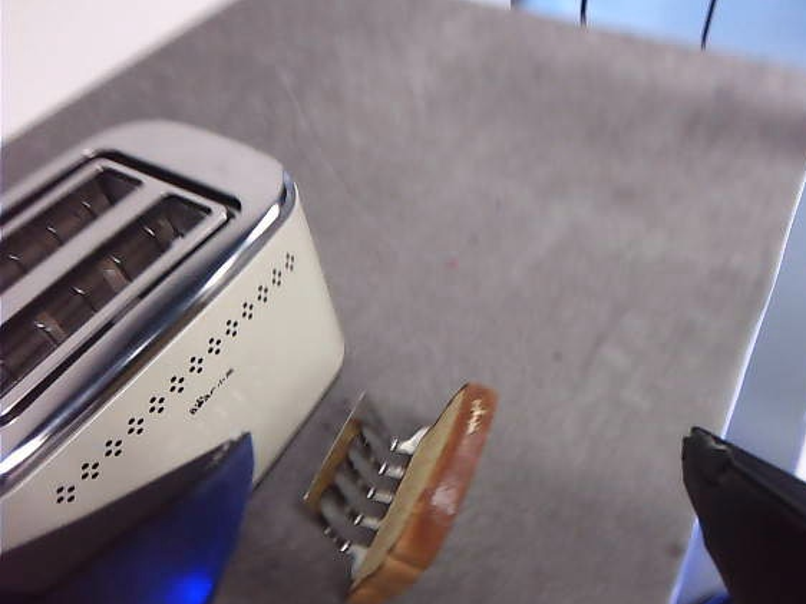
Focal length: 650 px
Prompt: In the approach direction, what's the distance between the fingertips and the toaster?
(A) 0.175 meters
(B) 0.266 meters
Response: (A) 0.175 meters

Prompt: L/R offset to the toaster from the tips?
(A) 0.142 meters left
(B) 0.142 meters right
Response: (A) 0.142 meters left

